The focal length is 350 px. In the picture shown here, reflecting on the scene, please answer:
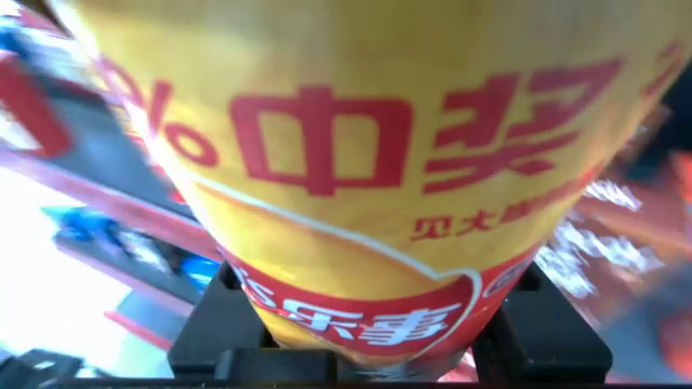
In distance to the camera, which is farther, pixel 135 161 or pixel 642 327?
pixel 135 161

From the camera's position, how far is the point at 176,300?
0.816 metres

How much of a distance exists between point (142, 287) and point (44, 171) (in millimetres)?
416

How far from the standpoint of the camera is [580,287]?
0.251m

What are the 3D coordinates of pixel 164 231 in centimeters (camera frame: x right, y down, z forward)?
(-23.6, 5.0, 46.6)

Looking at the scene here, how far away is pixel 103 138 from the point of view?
56.0 centimetres

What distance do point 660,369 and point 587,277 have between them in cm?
15.4

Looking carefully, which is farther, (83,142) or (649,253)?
(83,142)

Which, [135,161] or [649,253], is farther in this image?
[135,161]

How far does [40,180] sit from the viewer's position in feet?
1.792

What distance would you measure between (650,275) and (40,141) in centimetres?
72.5

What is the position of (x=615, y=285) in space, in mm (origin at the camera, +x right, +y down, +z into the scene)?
(180, 61, 234)

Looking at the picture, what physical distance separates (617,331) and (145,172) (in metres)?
0.583

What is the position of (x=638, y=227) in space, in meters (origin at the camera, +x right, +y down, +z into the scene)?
(0.171, 0.020, 0.205)

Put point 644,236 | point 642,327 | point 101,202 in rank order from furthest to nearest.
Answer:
point 101,202, point 642,327, point 644,236

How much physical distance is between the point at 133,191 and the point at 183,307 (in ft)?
1.411

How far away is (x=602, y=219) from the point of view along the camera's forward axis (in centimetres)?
20.9

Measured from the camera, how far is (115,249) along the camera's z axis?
894mm

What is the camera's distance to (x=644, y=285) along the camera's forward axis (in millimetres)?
222

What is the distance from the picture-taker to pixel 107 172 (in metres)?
0.510

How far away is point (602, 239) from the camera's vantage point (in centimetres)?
21.4

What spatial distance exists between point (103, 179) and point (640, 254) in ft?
1.961

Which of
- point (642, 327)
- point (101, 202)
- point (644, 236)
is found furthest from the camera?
point (101, 202)
